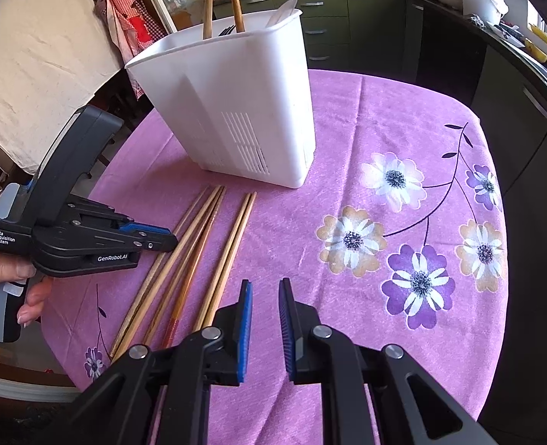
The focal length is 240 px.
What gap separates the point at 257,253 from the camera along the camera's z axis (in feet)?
0.690

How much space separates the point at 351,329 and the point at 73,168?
0.224 metres

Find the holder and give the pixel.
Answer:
(241, 105)

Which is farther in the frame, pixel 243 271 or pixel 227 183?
pixel 227 183

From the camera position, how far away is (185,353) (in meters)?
0.064

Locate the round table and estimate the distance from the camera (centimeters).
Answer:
(398, 124), 25.3 centimeters

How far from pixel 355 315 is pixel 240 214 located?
5.58 inches

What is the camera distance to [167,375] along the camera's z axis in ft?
0.198

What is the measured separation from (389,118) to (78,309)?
19.05 inches

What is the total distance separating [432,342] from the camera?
142mm

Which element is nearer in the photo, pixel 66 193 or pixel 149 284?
pixel 66 193

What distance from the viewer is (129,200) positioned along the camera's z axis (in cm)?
28.4

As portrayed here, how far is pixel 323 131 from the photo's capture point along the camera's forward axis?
26.7 cm

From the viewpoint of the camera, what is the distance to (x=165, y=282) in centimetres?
21.5

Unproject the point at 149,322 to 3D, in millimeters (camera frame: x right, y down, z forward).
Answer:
(-124, 100, 197)

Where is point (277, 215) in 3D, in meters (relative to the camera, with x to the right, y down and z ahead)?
(0.004, -0.007, 0.225)

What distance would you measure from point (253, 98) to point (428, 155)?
0.211 meters

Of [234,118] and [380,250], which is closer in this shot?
[234,118]

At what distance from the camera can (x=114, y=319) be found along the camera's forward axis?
20.3 cm
